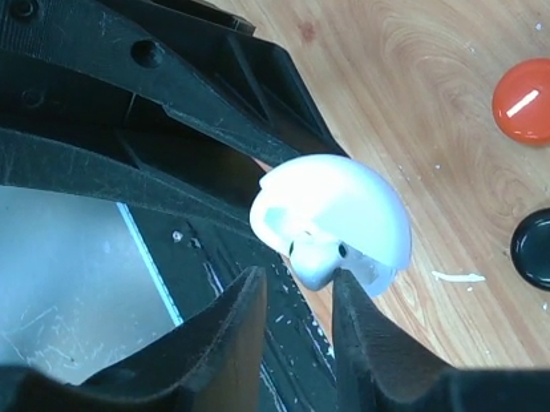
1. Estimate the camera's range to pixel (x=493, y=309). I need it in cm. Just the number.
31.4
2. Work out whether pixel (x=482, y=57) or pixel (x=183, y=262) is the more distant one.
pixel (x=183, y=262)
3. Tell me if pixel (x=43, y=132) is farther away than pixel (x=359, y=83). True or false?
False
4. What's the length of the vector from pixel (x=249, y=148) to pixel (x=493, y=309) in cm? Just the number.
22.7
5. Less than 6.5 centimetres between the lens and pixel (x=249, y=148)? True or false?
False
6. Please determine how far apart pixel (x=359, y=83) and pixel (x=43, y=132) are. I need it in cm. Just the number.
24.4
